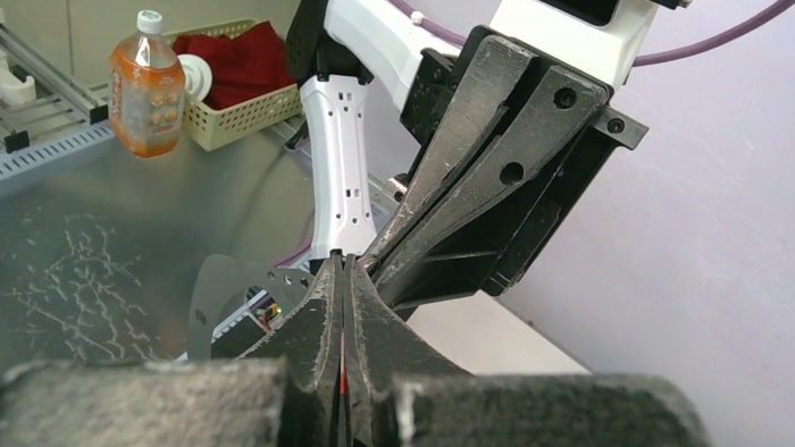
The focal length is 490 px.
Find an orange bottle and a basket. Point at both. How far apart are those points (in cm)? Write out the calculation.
Orange bottle: at (144, 66), depth ≈ 62.0 cm
Basket: at (215, 127), depth ≈ 73.3 cm
Difference across the image ≈ 8.3 cm
Depth difference = 73.3 - 62.0 = 11.3 cm
Straight-line distance = √(difference across the image² + depth difference²) = √(8.3² + 11.3²) = 14.0 cm
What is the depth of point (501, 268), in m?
0.215
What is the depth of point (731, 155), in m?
0.554
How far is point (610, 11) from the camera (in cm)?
17.9
